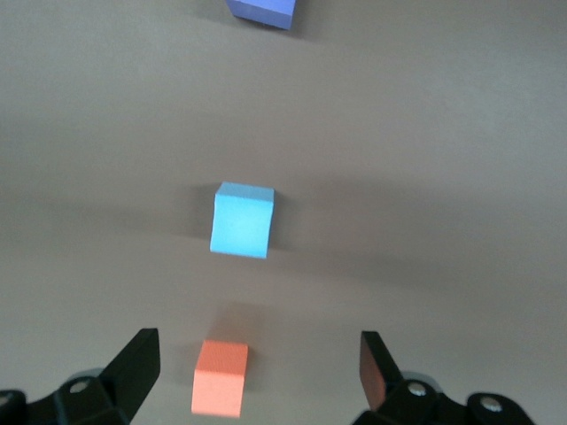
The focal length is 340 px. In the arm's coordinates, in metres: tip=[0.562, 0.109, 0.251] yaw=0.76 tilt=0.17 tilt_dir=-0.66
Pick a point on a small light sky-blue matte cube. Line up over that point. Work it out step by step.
Small light sky-blue matte cube: at (243, 205)
Spot straight below the gripper: (267, 219)
Gap right in the image ≈ -0.024 m
Gap up in the image ≈ 0.014 m
Image right, in the arm's axes = (cos(yaw), sin(yaw)) = (cos(0.76), sin(0.76)) = (0.725, 0.689)
Image up, in the arm's axes = (-sin(yaw), cos(yaw)) = (-0.689, 0.725)
Move = gap right * image right + gap up * image up = -0.024 * (0.725, 0.689) + 0.014 * (-0.689, 0.725) = (-0.027, -0.006) m
New position = tip + move = (0.562, 0.109) + (-0.027, -0.006) = (0.535, 0.103) m
Distance to move = sqrt((-0.027)^2 + (-0.006)^2) = 0.028 m
Lined up already (within 0.02 m)? 0.028 >= 0.02, so no
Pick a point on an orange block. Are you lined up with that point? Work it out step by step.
Orange block: at (221, 363)
Spot straight below the gripper: (267, 219)
Gap right in the image ≈ -0.063 m
Gap up in the image ≈ -0.198 m
Image right, in the arm's axes = (cos(yaw), sin(yaw)) = (cos(0.76), sin(0.76)) = (0.725, 0.689)
Image up, in the arm's axes = (-sin(yaw), cos(yaw)) = (-0.689, 0.725)
Move = gap right * image right + gap up * image up = -0.063 * (0.725, 0.689) + (-0.198) * (-0.689, 0.725) = (0.091, -0.187) m
New position = tip + move = (0.562, 0.109) + (0.091, -0.187) = (0.653, -0.078) m
Distance to move = sqrt(0.091^2 + (-0.187)^2) = 0.208 m
Lined up (within 0.02 m)? 0.208 >= 0.02, so no
